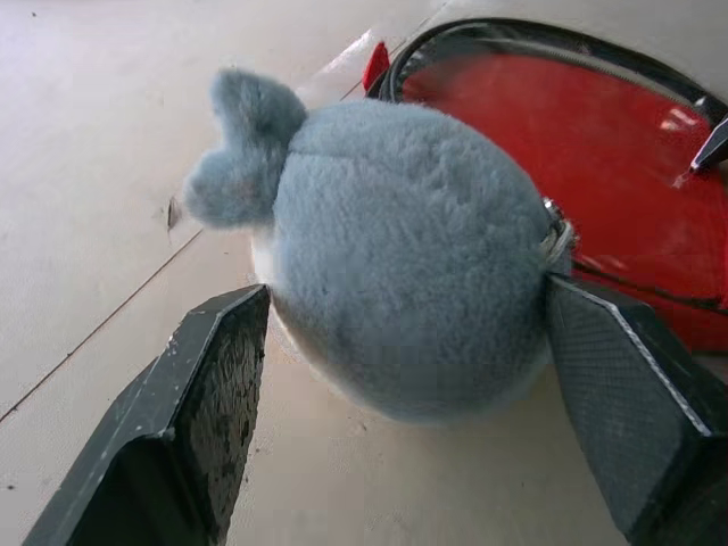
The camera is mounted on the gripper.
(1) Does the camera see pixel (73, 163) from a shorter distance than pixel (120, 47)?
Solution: yes
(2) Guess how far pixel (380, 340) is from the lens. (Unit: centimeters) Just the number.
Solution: 9.2
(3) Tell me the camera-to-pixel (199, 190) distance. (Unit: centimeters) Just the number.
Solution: 10.2
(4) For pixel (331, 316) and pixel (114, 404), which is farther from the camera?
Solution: pixel (331, 316)
